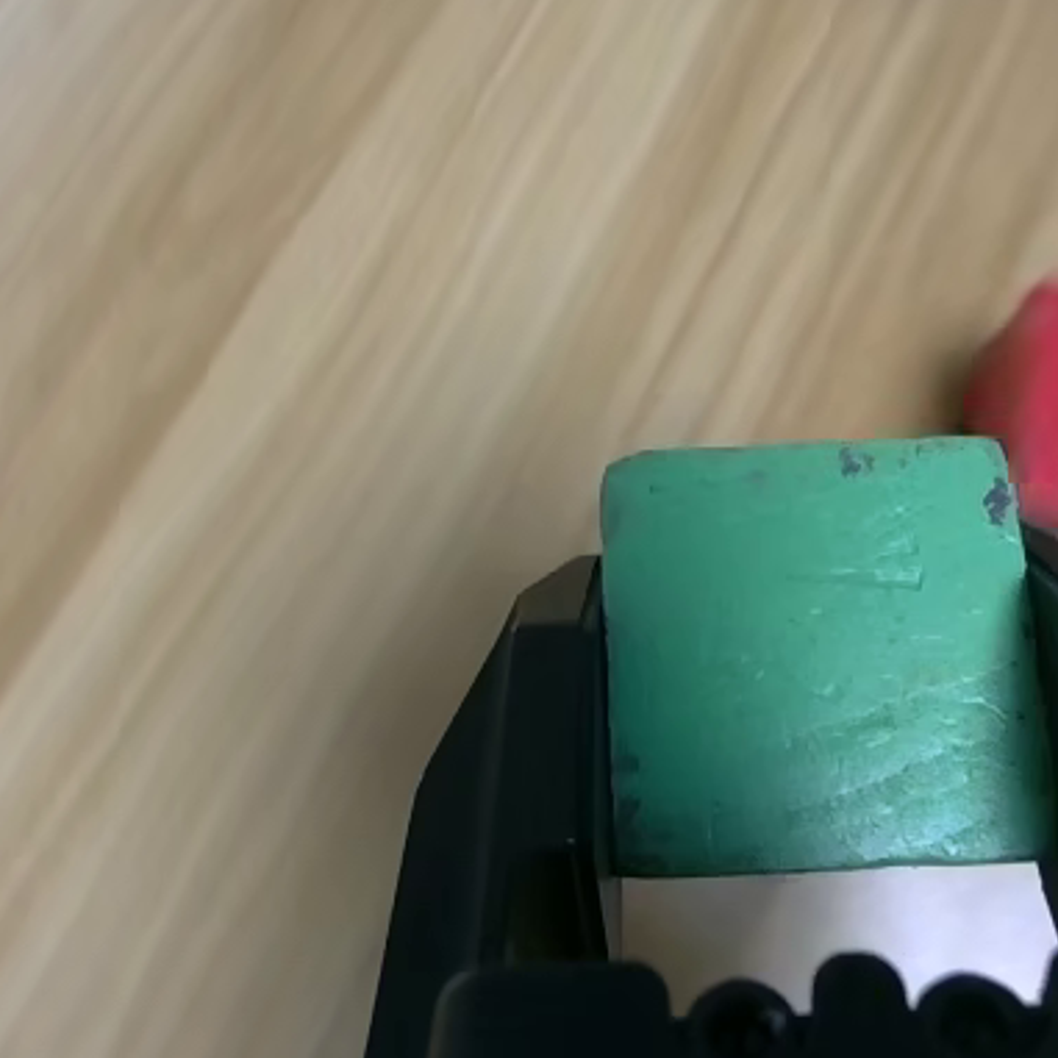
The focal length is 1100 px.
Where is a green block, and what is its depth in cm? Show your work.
Position in the image: (823, 653)
Edge pixels: (815, 446), (835, 868)
Size in pixels = sqrt((835 - 815)**2 + (868 - 446)**2) = 422 px
Physical size ~ 4.2 cm
Distance = focal length * physical size / size in pixels = 1100 * 4.2 / 422 = 10.9 cm
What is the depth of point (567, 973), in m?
0.065
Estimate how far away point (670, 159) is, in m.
0.225
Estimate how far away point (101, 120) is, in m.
0.225
